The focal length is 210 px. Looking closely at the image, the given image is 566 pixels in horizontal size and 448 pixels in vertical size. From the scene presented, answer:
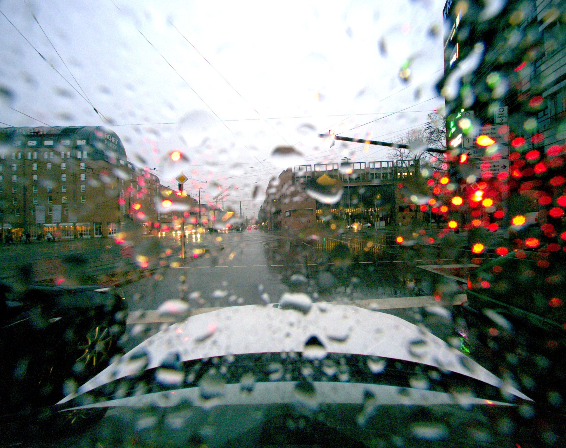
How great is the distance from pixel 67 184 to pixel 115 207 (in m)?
10.6

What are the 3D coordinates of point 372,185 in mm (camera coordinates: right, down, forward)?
(26896, -11582, 66249)

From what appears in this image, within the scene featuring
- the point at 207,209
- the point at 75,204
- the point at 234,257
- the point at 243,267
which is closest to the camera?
the point at 243,267

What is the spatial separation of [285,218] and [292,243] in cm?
1215

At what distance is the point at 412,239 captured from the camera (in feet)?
61.7

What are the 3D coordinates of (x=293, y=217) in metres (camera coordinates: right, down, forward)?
(2.05, -1.56, 66.91)

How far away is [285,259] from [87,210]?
216 feet

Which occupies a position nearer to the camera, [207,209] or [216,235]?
[207,209]

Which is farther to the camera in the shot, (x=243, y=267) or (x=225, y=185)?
(x=225, y=185)

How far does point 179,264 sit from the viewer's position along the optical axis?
8251mm

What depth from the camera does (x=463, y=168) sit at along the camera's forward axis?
12.2 metres

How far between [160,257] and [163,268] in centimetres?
564

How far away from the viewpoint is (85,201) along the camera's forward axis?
52.4m

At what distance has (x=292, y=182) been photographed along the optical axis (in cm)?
6706

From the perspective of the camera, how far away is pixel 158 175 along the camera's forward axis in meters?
10.1

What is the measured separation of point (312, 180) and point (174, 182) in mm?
59421

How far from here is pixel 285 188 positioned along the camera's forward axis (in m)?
74.9

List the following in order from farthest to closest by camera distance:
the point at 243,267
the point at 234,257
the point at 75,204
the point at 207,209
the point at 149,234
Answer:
the point at 149,234 → the point at 75,204 → the point at 207,209 → the point at 234,257 → the point at 243,267

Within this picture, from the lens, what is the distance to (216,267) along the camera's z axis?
7713 millimetres

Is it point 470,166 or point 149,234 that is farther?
point 149,234

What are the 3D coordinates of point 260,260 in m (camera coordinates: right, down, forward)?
(-1.09, 1.57, 8.86)

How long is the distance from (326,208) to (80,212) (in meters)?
64.7

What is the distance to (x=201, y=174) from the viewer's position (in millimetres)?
10877
